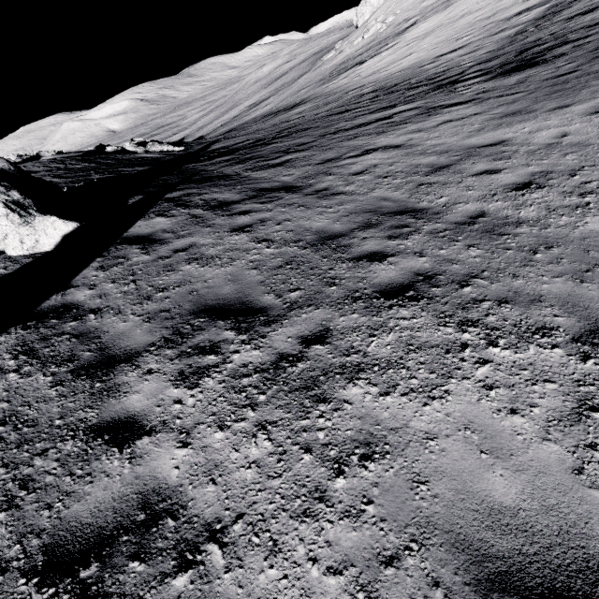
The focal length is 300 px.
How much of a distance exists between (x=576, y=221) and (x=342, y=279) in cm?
391

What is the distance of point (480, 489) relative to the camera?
2283mm

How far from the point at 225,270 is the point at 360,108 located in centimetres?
1643

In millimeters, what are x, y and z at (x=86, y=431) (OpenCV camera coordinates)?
(-2270, 1412, 3193)

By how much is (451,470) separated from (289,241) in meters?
4.62

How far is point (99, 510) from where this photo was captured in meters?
2.58

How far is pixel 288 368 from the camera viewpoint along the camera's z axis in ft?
11.2

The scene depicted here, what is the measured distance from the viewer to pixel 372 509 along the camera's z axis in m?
2.30

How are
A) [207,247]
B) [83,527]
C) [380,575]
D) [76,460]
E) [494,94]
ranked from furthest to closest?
[494,94]
[207,247]
[76,460]
[83,527]
[380,575]

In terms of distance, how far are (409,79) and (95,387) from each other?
935 inches

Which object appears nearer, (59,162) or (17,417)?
(17,417)

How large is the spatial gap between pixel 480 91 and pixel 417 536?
15996 mm

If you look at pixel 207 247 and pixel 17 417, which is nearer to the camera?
pixel 17 417

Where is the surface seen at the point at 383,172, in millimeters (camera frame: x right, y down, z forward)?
(2325, -3520, 8312)

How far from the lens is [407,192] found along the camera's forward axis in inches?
277

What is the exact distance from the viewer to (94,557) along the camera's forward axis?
232 centimetres

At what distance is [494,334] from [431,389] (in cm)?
104

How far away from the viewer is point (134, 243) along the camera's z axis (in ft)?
23.2

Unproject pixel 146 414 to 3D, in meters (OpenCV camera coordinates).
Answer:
(-1.68, 1.26, 3.29)

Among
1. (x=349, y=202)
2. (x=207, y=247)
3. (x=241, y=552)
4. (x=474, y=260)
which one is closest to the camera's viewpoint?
(x=241, y=552)

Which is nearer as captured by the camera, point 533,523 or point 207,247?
point 533,523

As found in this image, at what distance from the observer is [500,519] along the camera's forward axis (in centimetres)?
213

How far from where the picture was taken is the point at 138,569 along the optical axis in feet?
7.35
